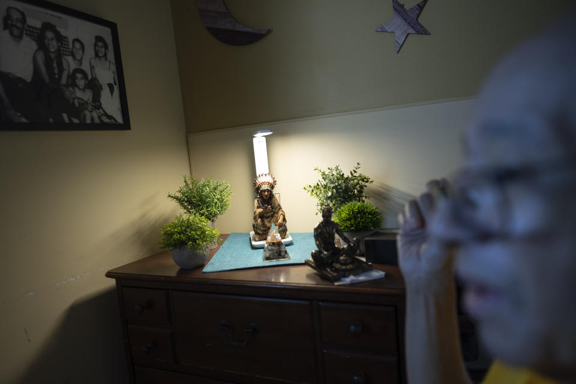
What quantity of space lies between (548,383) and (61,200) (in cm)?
160

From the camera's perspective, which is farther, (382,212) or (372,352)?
(382,212)

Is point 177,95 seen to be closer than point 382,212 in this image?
No

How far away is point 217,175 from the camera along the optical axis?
1979 mm

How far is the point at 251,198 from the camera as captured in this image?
75.5 inches

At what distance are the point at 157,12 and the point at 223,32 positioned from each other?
40 cm

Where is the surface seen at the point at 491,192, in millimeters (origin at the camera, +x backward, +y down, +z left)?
(-263, 0, -158)

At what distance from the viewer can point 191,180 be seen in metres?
1.95

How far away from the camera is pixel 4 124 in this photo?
1213 mm

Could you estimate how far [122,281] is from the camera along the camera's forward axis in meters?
1.42

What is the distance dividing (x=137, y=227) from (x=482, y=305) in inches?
67.4

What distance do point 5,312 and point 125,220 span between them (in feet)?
1.89

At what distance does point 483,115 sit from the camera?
293 mm

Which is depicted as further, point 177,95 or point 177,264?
point 177,95

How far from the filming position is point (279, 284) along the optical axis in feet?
3.68

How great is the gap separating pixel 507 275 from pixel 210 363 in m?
1.25

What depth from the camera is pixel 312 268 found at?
3.93 ft

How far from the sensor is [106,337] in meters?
1.56

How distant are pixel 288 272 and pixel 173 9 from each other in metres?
1.69

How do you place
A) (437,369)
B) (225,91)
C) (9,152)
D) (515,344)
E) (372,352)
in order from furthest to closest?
1. (225,91)
2. (9,152)
3. (372,352)
4. (437,369)
5. (515,344)

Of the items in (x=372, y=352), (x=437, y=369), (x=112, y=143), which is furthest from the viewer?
(x=112, y=143)

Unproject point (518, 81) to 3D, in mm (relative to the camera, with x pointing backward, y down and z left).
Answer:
(-273, -89, -186)

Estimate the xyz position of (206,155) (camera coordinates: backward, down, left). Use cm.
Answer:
(-200, -21, 48)
